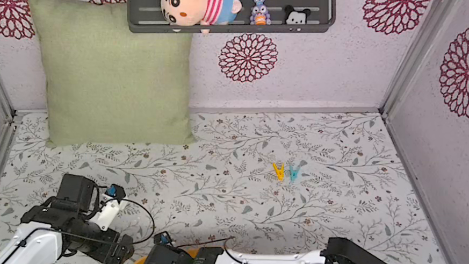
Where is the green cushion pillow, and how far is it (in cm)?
(143, 77), 100.1 cm
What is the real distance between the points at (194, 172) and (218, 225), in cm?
17.1
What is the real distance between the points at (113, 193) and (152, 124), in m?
0.31
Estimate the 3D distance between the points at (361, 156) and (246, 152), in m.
0.32
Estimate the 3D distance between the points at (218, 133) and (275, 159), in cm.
18.6
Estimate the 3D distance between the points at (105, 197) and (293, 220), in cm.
48.5
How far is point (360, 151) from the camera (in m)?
1.14
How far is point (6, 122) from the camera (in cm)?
128.0
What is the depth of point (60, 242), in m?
0.61
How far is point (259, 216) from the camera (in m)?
1.01
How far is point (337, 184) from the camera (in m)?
1.07
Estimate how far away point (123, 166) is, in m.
1.11
